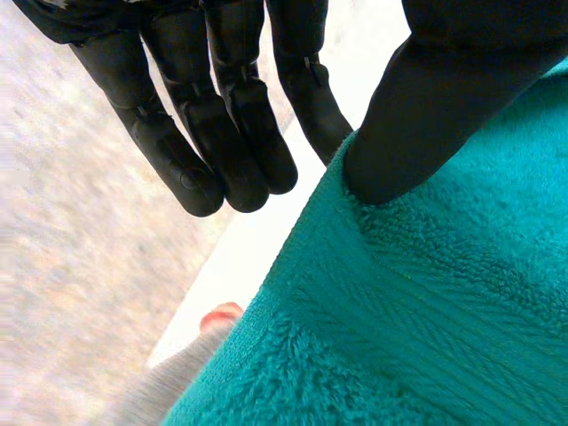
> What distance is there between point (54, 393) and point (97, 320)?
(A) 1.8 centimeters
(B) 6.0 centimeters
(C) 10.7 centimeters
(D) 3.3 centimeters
(C)
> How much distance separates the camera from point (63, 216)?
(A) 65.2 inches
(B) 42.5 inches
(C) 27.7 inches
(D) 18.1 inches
(D)
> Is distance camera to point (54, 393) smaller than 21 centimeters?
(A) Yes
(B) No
(B)
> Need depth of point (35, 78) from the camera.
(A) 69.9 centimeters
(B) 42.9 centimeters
(B)
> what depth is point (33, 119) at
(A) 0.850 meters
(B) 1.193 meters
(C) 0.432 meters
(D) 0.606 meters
(C)
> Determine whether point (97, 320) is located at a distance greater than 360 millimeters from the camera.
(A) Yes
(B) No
(A)
